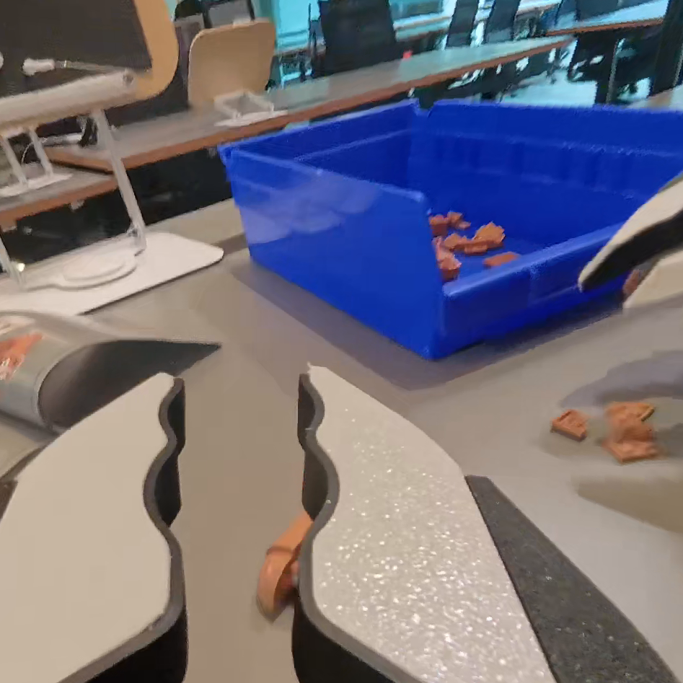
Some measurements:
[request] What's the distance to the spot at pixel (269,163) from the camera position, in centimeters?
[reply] 45.5
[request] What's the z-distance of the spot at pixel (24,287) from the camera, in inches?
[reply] 21.3
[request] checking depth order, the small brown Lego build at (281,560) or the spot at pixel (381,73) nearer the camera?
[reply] small brown Lego build at (281,560)
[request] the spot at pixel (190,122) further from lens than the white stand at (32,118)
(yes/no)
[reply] Yes.
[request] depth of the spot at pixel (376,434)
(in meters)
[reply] 0.105
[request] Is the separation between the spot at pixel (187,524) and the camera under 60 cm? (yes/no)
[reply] Yes.
